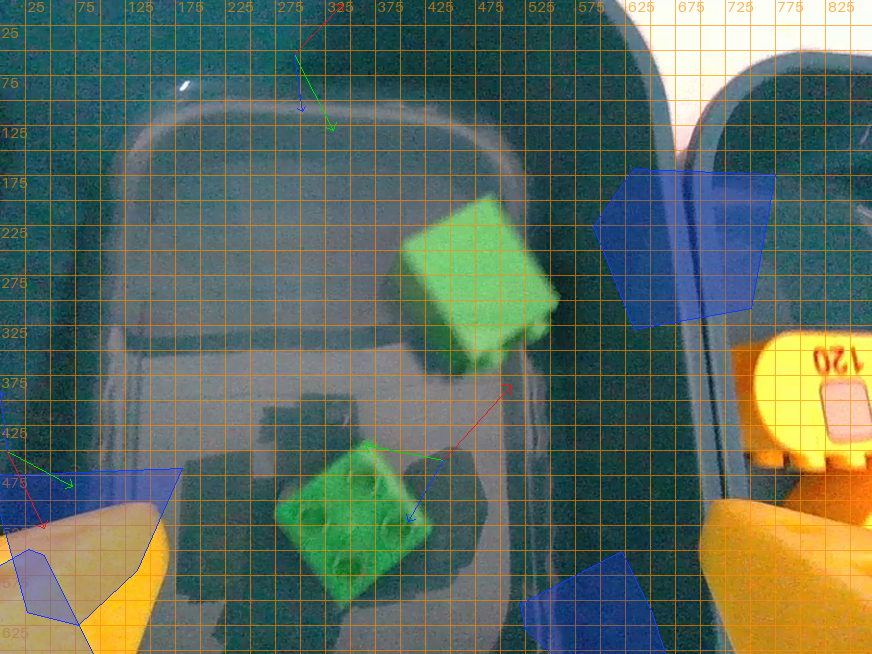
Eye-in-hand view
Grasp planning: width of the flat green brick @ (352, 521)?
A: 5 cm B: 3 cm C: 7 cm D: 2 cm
B: 3 cm
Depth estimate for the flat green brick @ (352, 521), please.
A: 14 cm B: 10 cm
A: 14 cm
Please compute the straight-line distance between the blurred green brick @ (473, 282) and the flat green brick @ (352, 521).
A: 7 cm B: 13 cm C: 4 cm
A: 7 cm
